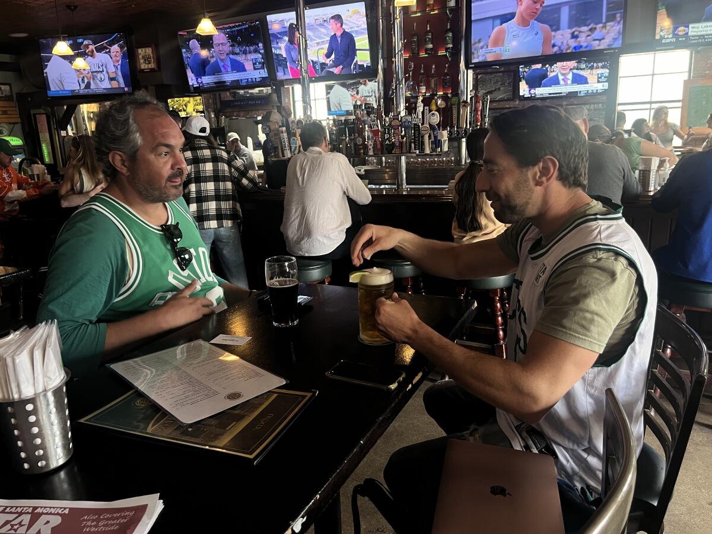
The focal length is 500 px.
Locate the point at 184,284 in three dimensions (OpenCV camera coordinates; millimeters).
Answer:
(-644, 66, 1874)

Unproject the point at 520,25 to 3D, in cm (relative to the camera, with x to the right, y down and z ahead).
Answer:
(199, -292, 602)

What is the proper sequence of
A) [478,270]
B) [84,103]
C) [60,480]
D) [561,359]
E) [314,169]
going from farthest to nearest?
[84,103], [314,169], [478,270], [561,359], [60,480]

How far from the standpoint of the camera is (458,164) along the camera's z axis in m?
4.98

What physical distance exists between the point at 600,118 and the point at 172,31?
285 inches

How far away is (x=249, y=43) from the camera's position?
788 centimetres

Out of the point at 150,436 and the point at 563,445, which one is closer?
the point at 150,436

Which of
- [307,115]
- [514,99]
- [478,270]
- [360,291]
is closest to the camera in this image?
[360,291]

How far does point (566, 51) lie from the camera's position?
19.3ft

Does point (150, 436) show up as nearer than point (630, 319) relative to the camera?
Yes

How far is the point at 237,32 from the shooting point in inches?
309

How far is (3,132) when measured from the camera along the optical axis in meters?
11.1

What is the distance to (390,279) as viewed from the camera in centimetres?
142

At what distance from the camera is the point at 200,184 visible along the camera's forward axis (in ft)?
13.7

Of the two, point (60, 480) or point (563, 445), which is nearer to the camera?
point (60, 480)

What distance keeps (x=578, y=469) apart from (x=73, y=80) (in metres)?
10.4

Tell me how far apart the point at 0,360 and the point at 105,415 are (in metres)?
0.28

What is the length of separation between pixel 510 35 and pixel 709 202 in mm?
4144

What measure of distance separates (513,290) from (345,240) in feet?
7.21

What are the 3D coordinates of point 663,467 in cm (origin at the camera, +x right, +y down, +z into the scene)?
(84, 55, 136)

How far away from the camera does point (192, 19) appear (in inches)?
344

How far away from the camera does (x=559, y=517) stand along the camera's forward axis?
1.06 m

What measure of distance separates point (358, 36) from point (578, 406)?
6.83m
